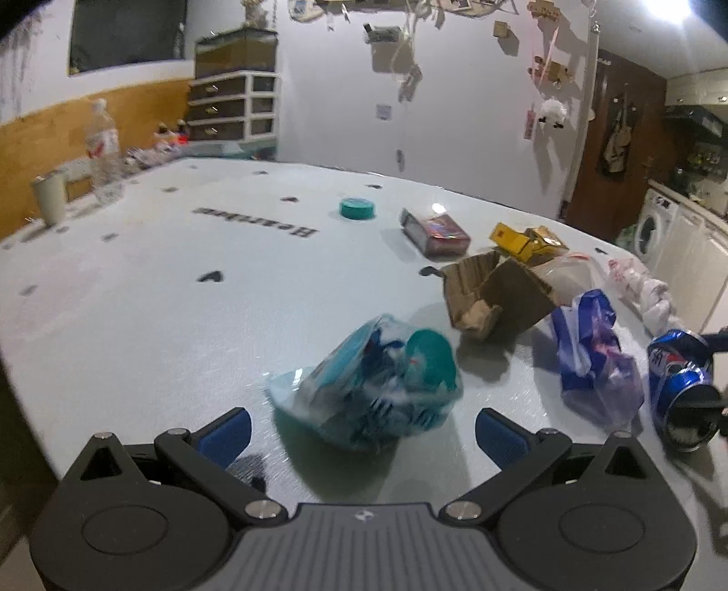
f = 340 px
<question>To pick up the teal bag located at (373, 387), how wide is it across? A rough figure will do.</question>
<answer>3 inches.</answer>
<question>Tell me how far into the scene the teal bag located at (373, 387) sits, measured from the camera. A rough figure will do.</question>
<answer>6 inches.</answer>
